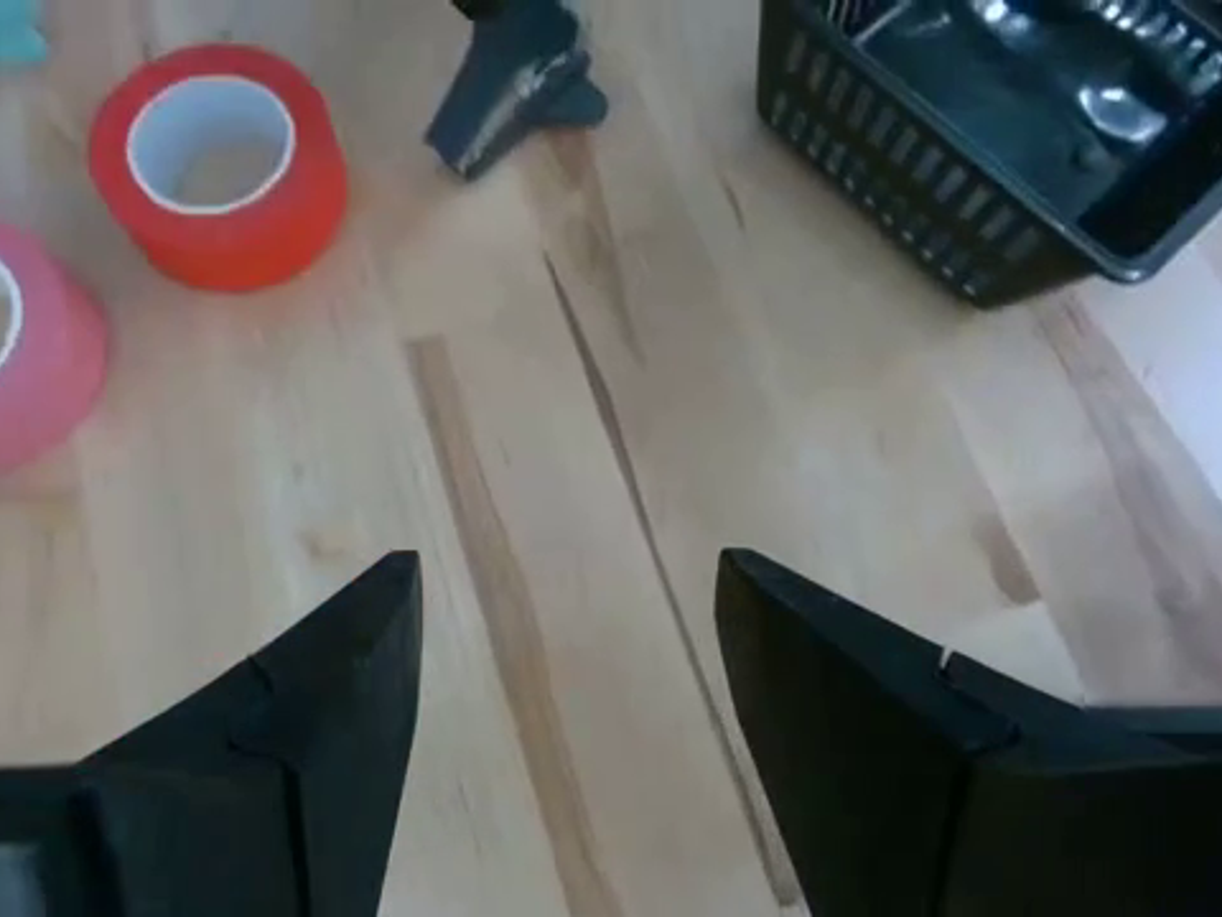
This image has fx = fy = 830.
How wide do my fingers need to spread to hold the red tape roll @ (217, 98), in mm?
58 millimetres
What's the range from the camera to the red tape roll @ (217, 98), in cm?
21.9 centimetres
